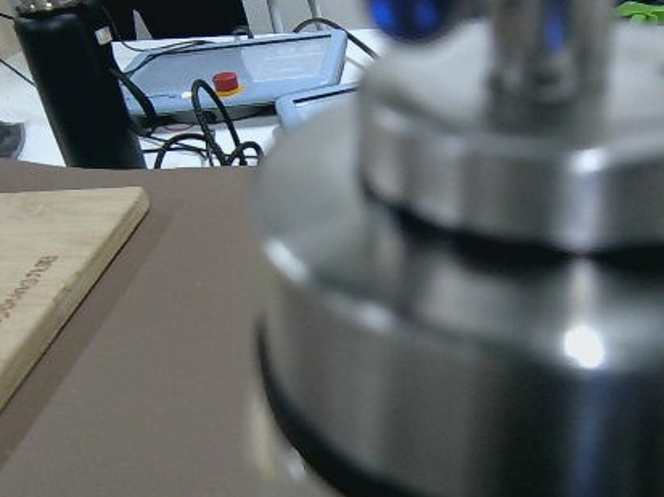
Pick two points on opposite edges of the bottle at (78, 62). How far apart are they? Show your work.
Actual size ≈ 6.8 cm
Opposite edges: (33, 74), (111, 54)
Apparent size = √((111 − 33)² + (74 − 54)²) = 81 px
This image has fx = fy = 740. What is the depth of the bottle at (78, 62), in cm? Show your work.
Distance from the camera = focal length × actual size ÷ apparent size = 740 × 6.8 ÷ 81 = 62.1 cm
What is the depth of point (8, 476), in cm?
31.3
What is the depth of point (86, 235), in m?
0.442
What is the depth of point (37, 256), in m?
0.427
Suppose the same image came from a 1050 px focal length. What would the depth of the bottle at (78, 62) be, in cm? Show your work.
Distance from the camera = focal length × actual size ÷ apparent size = 1050 × 6.8 ÷ 81 = 88.1 cm
